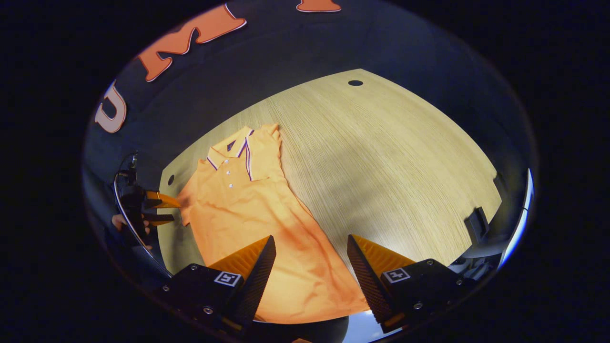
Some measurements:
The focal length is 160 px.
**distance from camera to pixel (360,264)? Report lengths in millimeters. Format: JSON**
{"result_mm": 94}

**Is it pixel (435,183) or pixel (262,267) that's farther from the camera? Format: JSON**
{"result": "pixel (435,183)"}

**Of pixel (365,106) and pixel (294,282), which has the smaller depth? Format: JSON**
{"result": "pixel (294,282)"}

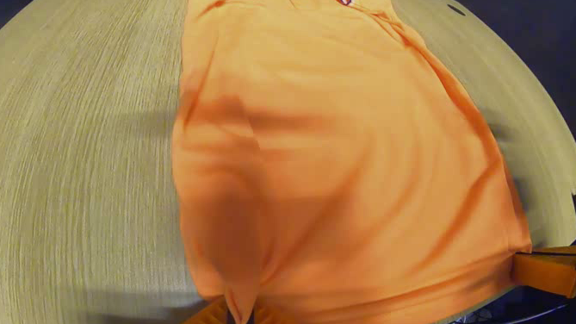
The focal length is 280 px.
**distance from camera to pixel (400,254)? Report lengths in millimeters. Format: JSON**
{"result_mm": 166}

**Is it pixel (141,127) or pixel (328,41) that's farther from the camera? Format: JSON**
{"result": "pixel (328,41)"}

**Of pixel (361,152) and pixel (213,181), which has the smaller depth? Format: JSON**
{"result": "pixel (213,181)"}

